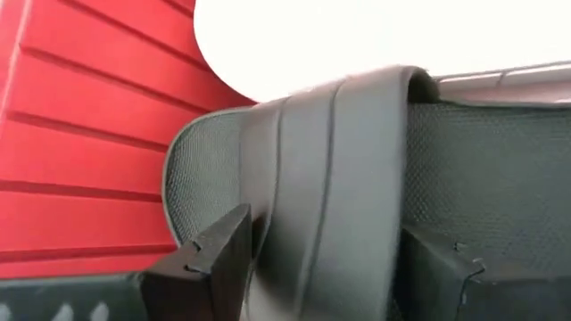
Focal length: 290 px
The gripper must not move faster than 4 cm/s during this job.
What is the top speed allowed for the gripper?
4 cm/s

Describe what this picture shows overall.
A dark slide sandal with a wide, seamed strap and a textured footbed fills much of the view, with dark gripper fingers close to it at the bottom. A red ridged surface is on the left, and a plain white area with a rounded edge is at the top.

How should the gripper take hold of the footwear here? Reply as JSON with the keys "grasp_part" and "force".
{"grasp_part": "the wide strap across the top", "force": "gentle but firm"}

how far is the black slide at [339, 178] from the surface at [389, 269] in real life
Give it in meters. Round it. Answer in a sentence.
The distance is about 0.03 m.

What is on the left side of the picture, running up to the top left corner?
A red ridged surface

